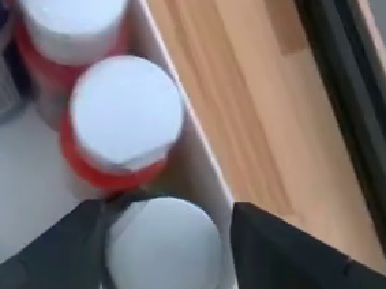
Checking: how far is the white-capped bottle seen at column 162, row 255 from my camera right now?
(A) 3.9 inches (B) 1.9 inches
(A)
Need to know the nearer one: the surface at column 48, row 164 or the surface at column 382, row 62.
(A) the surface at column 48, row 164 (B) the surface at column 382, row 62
(A)
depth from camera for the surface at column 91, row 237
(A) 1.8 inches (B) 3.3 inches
(B)
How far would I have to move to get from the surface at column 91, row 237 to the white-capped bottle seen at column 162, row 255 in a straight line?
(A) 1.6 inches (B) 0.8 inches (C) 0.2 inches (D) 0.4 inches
(B)
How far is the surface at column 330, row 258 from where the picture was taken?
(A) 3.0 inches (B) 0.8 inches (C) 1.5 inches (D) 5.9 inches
(A)
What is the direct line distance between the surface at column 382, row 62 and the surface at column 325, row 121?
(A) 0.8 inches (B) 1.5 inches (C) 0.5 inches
(B)
